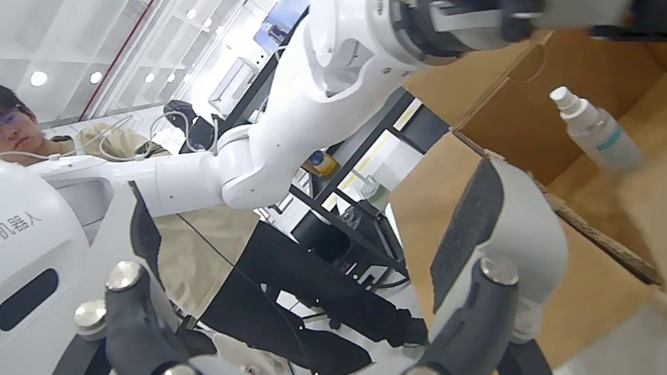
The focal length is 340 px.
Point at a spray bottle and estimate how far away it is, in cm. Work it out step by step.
Pixel: (594, 132)
Endpoints: (578, 145), (610, 114)
Size in pixels = √((610 − 578)² + (145 − 114)²) = 45 px
Real size ≈ 4.3 cm
Distance from the camera = focal length × real size ÷ size in pixels = 340 × 4.3 ÷ 45 = 32.5 cm
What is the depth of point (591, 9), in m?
0.128
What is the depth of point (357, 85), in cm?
27.3
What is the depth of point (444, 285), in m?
0.083
